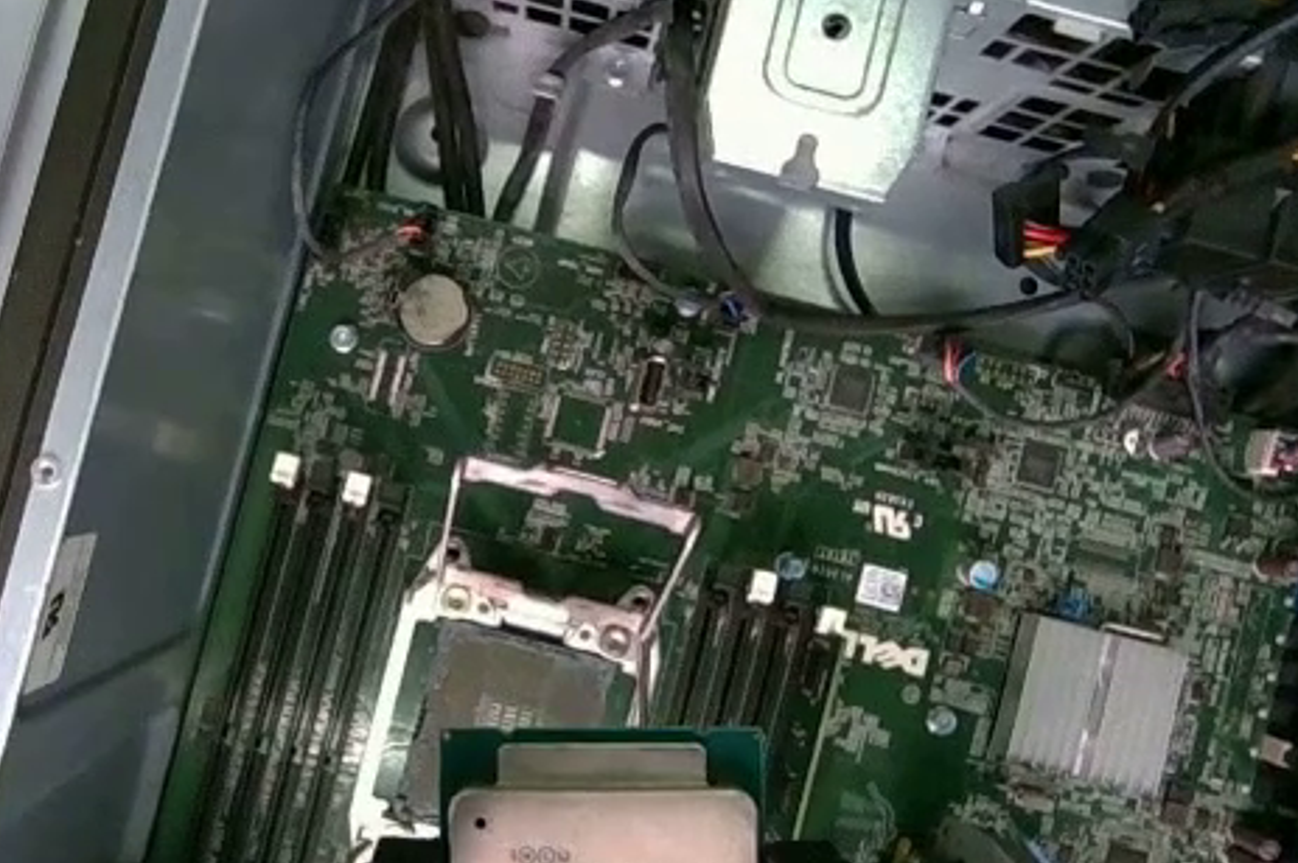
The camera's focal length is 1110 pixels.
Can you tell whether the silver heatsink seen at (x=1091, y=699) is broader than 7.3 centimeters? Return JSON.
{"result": false}
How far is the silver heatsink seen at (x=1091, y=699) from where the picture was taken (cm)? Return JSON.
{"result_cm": 30.5}
